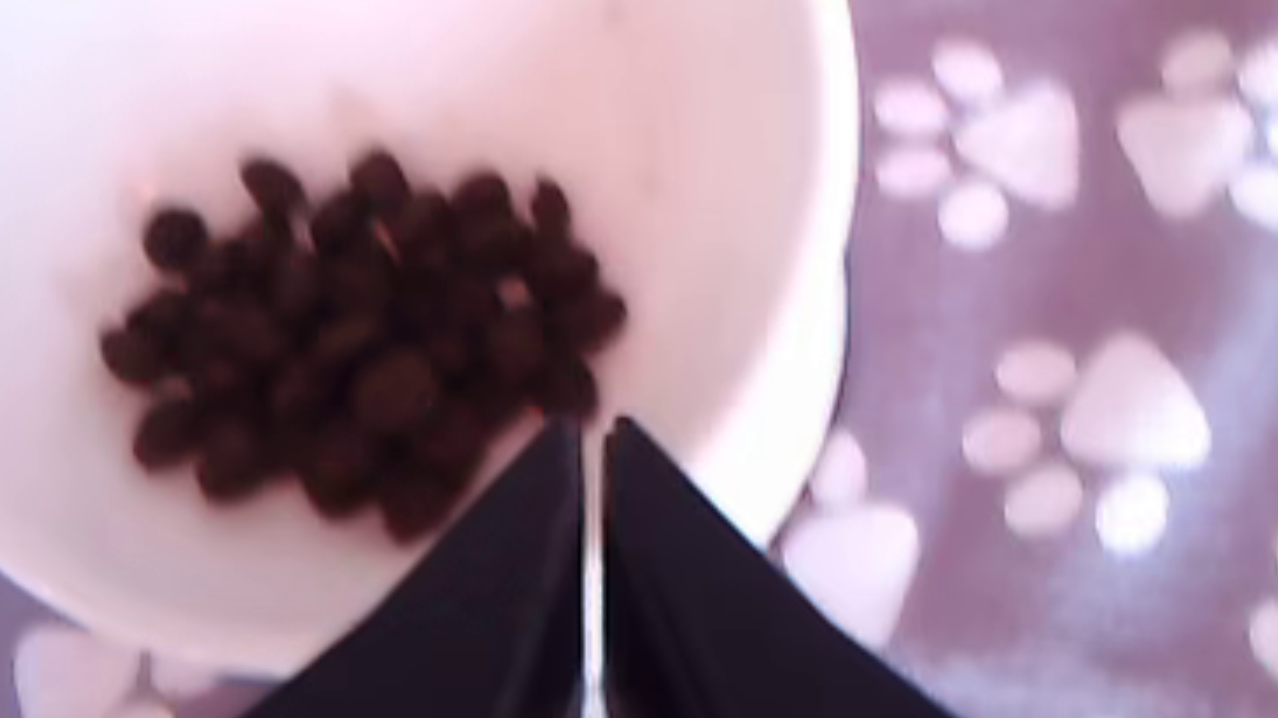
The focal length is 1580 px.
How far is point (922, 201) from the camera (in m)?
0.245
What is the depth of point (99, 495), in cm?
20.2
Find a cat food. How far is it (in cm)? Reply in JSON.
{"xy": [344, 344], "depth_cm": 20.8}
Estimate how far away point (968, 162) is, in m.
0.246
